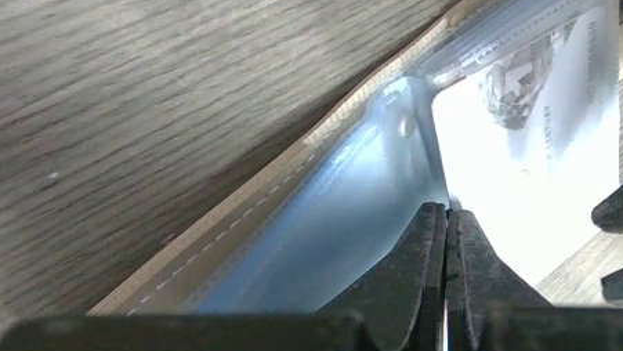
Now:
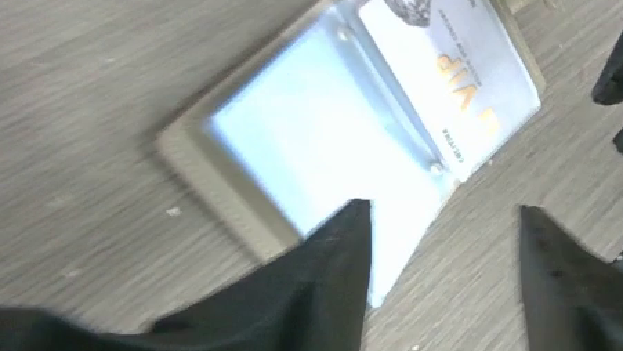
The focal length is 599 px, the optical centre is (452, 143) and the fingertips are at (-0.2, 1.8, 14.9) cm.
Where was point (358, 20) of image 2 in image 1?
[429, 111]
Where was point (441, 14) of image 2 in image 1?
[545, 110]
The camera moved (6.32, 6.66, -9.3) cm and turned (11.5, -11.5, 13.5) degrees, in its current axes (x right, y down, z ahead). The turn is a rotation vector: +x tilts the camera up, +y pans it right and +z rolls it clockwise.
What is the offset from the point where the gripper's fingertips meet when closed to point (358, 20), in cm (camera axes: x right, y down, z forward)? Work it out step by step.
Same point in image 1: (429, 111)
Lens distortion: small
Corrected for the turn = (429, 111) rotated by (-11.5, 11.5, -13.5) degrees = (557, 224)
Parallax in y = 224 - 20 = 204 px
Pixels from centre = 224 - 143 = 81 px
Depth = (focal length * move down - pixels from centre * move ahead) / parallax = (599 * 6.66 - 81 * (-9.3)) / 204 = (3989.34 - (-753.3)) / 204 = 4742.64 / 204 = 23.2 cm
Right of the camera = (x - centre x) * depth / focal length = (358 - 452) * 23.2 / 599 = -3.6 cm
Down from the camera = (y - centre y) * depth / focal length = (20 - 143) * 23.2 / 599 = -4.8 cm
Offset = (right, down, depth) - fingertips = (-3.6, -4.8, 23.2) - (-0.2, 1.8, 14.9) = (-3.4, -6.6, 8.3) cm
Would the fingertips close on that exact spot? no
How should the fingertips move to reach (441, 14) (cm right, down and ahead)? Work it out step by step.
Same point in image 1: (545, 110)
Lens distortion: small
Corrected for the turn = (545, 110) rotated by (-11.5, 11.5, -13.5) degrees = (677, 195)
Parallax in x = 677 - 441 = 236 px
Pixels from centre = 677 - 452 = 225 px
Depth = (focal length * move right - pixels from centre * move ahead) / parallax = (599 * 6.32 - 225 * (-9.3)) / 236 = (3785.68 - (-2092.5)) / 236 = 5878.18 / 236 = 24.9 cm
Right of the camera = (x - centre x) * depth / focal length = (441 - 452) * 24.9 / 599 = -0.5 cm
Down from the camera = (y - centre y) * depth / focal length = (14 - 143) * 24.9 / 599 = -5.4 cm
Offset = (right, down, depth) - fingertips = (-0.5, -5.4, 24.9) - (-0.2, 1.8, 14.9) = (-0.3, -7.2, 10.0) cm
Would the fingertips close on that exact spot? no
